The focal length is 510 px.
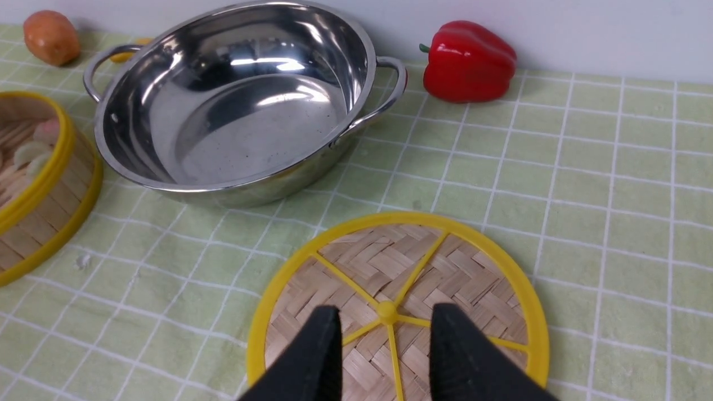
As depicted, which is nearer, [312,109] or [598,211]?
[598,211]

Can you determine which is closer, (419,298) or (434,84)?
(419,298)

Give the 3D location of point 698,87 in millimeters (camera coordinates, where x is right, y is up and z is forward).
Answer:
(320, 106, 475)

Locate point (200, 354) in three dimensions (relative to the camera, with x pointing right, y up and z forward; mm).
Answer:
(-122, -120, 400)

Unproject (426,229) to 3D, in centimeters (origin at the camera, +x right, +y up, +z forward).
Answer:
(5.7, -2.4, 41.1)

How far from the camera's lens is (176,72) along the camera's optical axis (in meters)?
0.58

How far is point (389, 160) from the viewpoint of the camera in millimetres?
487

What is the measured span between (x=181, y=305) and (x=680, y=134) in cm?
45.5

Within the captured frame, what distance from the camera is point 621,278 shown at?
0.37 metres

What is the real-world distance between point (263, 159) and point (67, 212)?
0.19 m

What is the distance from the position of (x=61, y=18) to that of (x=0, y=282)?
14.74 inches

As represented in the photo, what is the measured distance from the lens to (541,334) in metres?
0.34

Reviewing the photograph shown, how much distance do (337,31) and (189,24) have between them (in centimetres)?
17.0

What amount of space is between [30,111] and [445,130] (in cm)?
44.5

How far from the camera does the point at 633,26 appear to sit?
46.0 centimetres

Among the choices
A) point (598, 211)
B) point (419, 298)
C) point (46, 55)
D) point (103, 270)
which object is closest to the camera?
point (419, 298)

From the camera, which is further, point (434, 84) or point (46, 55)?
point (46, 55)

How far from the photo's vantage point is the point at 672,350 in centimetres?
33.7

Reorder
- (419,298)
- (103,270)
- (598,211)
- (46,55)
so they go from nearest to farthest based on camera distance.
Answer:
1. (419,298)
2. (598,211)
3. (103,270)
4. (46,55)

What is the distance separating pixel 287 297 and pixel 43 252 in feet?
0.86

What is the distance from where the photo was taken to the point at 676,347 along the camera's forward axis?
1.107 feet

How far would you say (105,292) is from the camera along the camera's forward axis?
45.7 centimetres

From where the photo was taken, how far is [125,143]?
497mm
